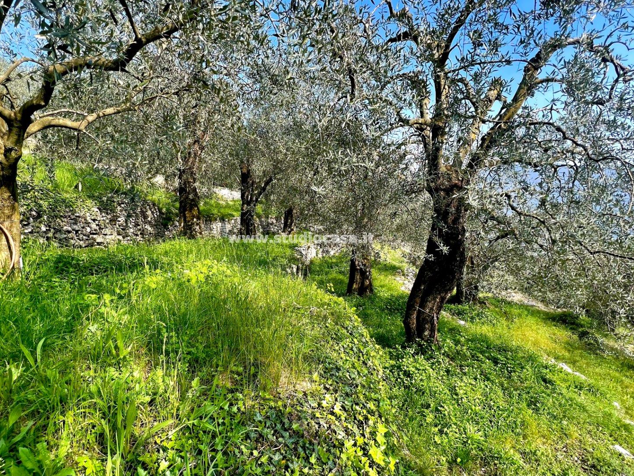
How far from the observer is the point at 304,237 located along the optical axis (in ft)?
41.0

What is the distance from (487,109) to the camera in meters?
4.27

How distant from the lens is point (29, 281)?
4.13 metres

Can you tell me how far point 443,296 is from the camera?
22.1 ft

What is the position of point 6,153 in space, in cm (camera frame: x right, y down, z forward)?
(-443, -120, 382)

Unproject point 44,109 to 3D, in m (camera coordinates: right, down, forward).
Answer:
(-8.79, -4.12, 8.71)

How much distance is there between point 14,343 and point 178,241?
7898 millimetres

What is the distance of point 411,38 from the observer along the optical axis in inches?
187

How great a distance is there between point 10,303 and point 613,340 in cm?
1576

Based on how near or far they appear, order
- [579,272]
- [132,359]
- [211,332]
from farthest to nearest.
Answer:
[579,272]
[211,332]
[132,359]

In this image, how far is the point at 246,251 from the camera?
1019 centimetres

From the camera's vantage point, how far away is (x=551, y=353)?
10092mm

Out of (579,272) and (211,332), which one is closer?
(211,332)

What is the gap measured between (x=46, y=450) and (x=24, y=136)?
4.57 meters

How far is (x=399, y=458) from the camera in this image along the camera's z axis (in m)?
3.39

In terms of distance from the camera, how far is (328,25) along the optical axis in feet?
13.9

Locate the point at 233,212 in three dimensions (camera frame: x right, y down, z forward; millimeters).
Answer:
(-5730, -1733, 19006)

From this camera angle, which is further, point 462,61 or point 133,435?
point 462,61

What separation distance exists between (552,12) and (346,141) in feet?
10.7

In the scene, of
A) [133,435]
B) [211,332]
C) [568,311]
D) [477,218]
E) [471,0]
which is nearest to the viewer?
[133,435]

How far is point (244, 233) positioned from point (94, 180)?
687 cm

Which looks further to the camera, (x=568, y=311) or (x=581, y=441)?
(x=568, y=311)

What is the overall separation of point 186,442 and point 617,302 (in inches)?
299
